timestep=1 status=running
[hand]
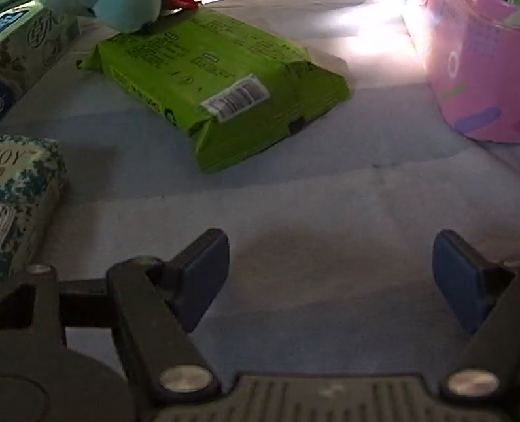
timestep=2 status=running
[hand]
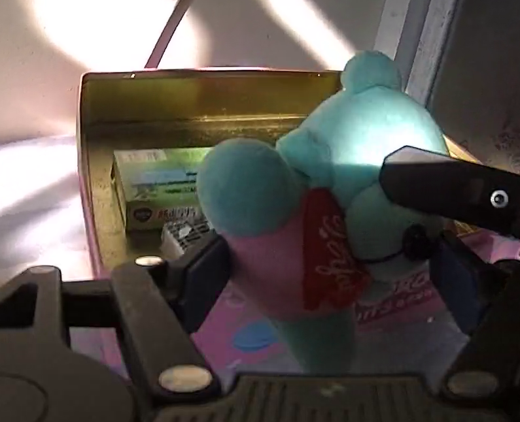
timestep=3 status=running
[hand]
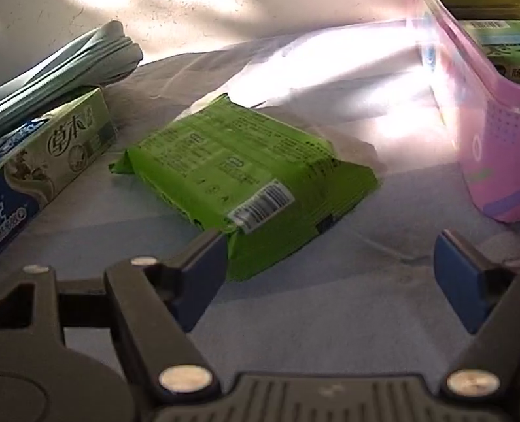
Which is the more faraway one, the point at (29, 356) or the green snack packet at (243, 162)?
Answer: the green snack packet at (243, 162)
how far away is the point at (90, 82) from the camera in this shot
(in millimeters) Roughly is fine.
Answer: 314 mm
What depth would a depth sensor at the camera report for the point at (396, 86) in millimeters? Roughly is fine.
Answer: 336 mm
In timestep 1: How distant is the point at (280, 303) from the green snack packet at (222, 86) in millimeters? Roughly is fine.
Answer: 103 mm
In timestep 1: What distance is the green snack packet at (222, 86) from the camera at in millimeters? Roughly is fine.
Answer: 215 mm
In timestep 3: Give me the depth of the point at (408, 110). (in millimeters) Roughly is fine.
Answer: 309 mm
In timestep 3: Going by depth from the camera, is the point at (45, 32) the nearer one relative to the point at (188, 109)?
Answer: no
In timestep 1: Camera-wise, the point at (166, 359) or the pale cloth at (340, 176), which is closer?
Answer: the point at (166, 359)
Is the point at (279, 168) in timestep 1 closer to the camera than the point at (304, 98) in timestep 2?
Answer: yes
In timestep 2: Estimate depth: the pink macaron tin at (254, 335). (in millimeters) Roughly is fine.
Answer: 259 mm
